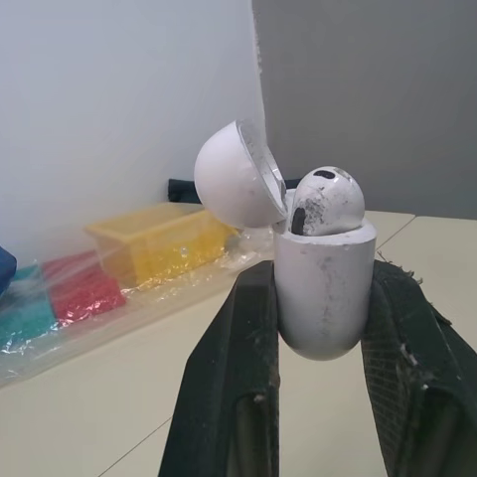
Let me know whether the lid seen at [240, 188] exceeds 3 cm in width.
No.
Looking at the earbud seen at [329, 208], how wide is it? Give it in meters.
0.014 m.
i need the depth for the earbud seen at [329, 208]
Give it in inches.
2.9 in.
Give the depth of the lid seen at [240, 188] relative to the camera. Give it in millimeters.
71 mm.
